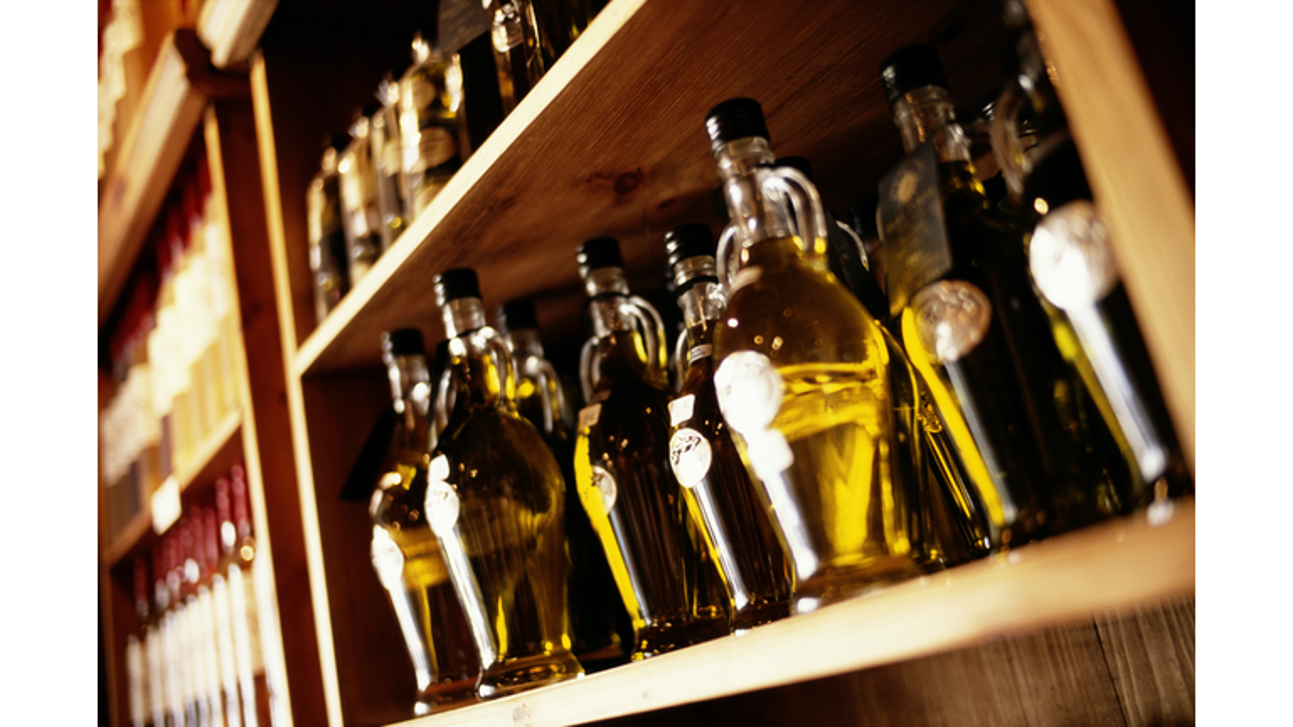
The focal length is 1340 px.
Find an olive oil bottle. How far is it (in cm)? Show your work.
Location: (497, 509)
Endpoints: (457, 270), (527, 687)
Span in the image = sqrt((527 - 457)^2 + (687 - 270)^2) = 423 px
True span ≈ 29.0 cm
Depth = focal length * true span / span in the image = 1340 * 29.0 / 423 = 91.9 cm
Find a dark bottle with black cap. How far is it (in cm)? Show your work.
Location: (807, 382)
Endpoints: (731, 100), (862, 589)
Span in the image = sqrt((862 - 731)^2 + (589 - 100)^2) = 506 px
True span ≈ 26.1 cm
Depth = focal length * true span / span in the image = 1340 * 26.1 / 506 = 69.1 cm
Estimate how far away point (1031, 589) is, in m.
0.547
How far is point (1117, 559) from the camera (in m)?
0.529
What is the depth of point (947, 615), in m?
0.570
